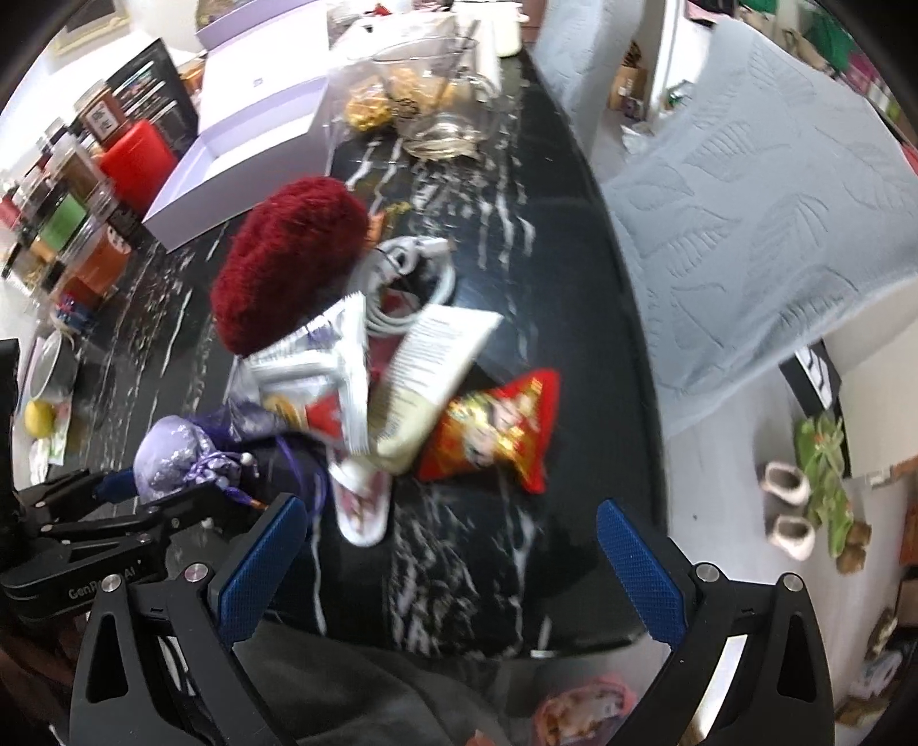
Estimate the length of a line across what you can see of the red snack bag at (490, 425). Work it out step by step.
Physical span ~ 4.9 cm
Endpoints: (439, 419), (551, 433)
Span in the image = sqrt((551 - 439)**2 + (433 - 419)**2) = 113 px
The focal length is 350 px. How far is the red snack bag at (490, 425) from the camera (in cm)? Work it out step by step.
Depth = focal length * physical span / span in the image = 350 * 4.9 / 113 = 15.2 cm
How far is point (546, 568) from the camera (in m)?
0.154
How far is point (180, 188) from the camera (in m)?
0.301
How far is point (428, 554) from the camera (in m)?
0.163
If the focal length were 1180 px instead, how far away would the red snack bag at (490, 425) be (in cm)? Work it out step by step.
Depth = focal length * physical span / span in the image = 1180 * 4.9 / 113 = 51.2 cm
